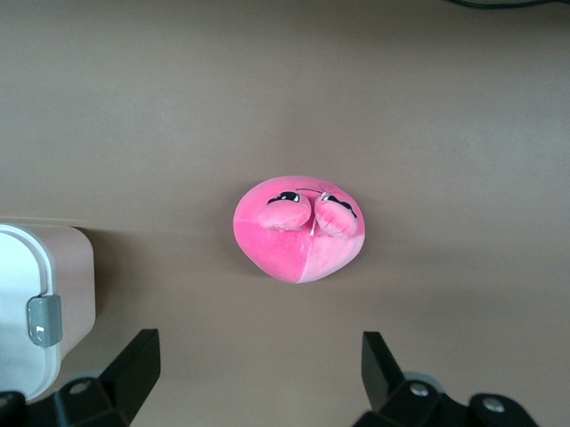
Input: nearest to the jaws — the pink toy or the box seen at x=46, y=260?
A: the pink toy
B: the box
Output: A: the pink toy
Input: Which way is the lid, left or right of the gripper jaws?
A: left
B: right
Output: A: left
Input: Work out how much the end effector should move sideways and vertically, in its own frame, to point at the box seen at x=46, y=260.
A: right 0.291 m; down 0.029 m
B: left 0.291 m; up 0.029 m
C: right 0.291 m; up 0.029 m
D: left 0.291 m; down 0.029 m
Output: D: left 0.291 m; down 0.029 m
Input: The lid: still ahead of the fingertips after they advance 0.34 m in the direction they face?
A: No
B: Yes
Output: A: No
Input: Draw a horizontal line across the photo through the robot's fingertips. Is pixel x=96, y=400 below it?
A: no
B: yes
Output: B: yes
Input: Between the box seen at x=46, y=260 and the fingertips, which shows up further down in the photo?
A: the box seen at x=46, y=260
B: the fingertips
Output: B: the fingertips
